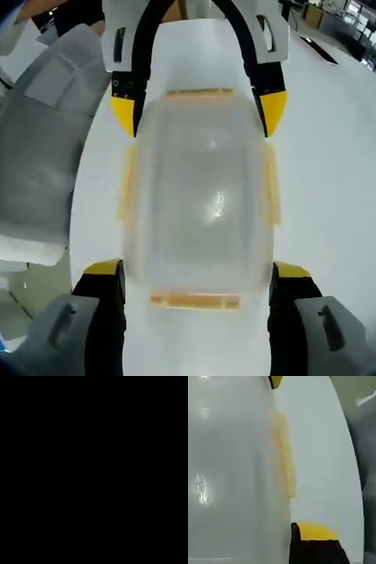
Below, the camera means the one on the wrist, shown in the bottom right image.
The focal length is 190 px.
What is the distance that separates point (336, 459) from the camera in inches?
9.42

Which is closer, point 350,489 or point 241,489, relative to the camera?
point 241,489

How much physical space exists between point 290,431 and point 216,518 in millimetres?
134

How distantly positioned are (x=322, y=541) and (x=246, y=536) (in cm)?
6.3

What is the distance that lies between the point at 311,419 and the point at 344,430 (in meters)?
0.055

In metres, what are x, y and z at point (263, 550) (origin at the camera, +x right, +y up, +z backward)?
(-0.009, -0.061, -0.137)

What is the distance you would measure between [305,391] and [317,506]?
0.488ft

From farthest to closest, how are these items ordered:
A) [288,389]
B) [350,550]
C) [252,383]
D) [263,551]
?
[288,389], [350,550], [252,383], [263,551]

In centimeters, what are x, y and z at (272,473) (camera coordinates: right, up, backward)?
(-0.7, -0.3, -15.6)

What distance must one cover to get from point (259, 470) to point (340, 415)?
0.548 feet

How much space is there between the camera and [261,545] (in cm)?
13.7

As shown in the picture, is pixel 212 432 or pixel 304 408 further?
pixel 304 408

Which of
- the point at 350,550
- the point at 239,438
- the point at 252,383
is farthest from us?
the point at 350,550

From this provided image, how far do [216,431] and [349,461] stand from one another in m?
0.176

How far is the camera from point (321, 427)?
0.244 metres

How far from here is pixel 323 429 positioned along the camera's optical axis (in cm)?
24.4

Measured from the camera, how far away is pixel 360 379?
5.503 feet

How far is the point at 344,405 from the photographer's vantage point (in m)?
1.480

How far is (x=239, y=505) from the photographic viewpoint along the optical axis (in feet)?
0.466

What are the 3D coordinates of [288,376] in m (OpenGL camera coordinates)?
(0.016, 0.127, -0.249)

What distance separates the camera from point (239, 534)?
0.135m

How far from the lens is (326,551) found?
88 mm

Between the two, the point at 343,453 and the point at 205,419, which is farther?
the point at 343,453
